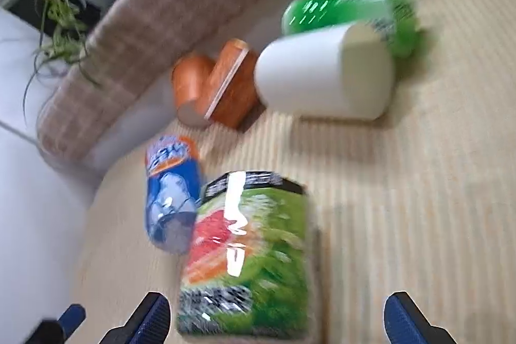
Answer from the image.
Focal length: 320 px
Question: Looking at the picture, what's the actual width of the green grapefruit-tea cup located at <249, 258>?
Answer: 7.1 centimeters.

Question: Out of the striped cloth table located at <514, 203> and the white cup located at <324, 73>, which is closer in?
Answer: The striped cloth table.

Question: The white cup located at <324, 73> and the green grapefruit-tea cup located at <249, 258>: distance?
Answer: 13.1 centimeters.

